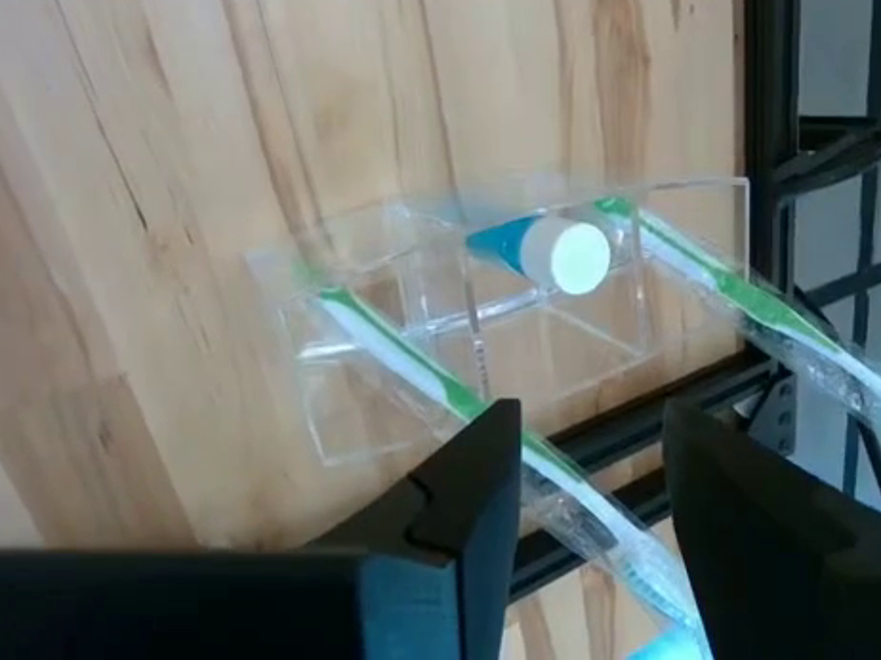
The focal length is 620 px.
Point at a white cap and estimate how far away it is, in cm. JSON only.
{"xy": [565, 247], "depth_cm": 19.1}
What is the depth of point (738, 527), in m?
0.07
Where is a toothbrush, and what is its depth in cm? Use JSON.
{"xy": [679, 252], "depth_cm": 25.3}
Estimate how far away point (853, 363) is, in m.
0.23
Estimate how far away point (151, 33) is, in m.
0.20
